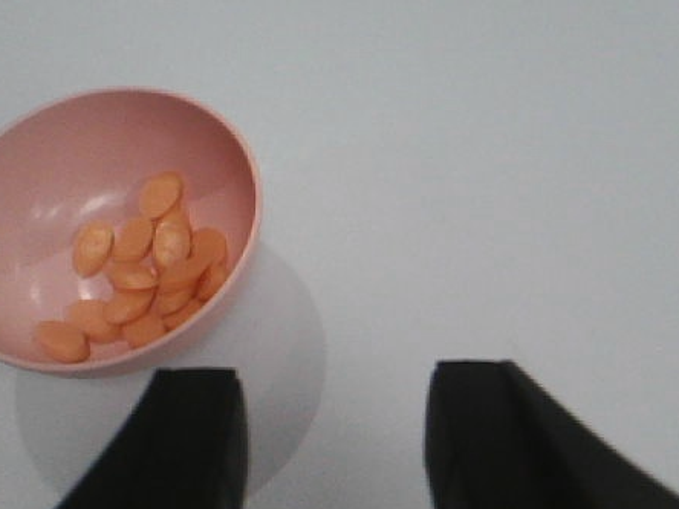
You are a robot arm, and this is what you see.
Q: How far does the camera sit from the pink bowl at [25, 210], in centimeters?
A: 35.4 cm
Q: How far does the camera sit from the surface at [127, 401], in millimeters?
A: 329 mm
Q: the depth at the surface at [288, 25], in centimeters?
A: 43.7 cm
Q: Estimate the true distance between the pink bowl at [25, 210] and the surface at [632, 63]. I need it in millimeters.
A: 324 mm
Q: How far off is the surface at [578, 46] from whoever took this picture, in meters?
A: 0.419 m
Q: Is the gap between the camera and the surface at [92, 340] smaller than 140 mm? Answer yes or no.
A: no
